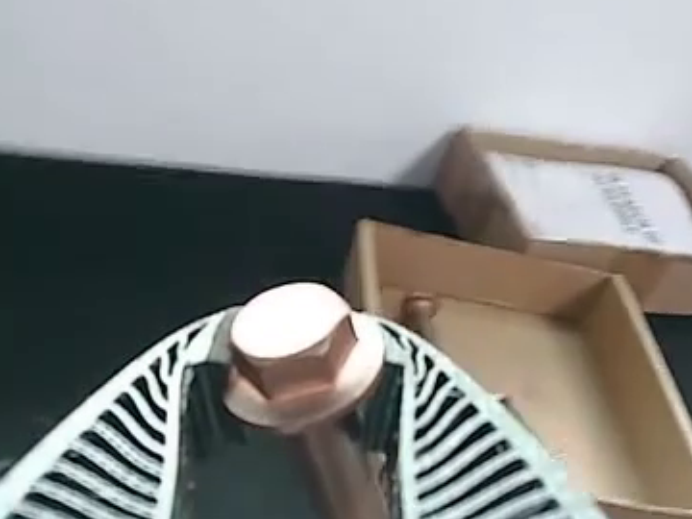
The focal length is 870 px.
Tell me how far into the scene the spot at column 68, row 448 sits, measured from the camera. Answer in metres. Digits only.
0.097
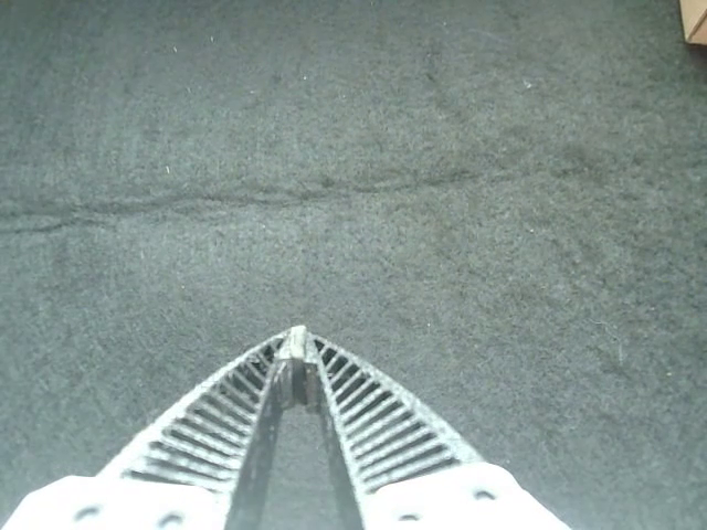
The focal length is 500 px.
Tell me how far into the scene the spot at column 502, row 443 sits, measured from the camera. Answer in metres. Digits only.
0.163
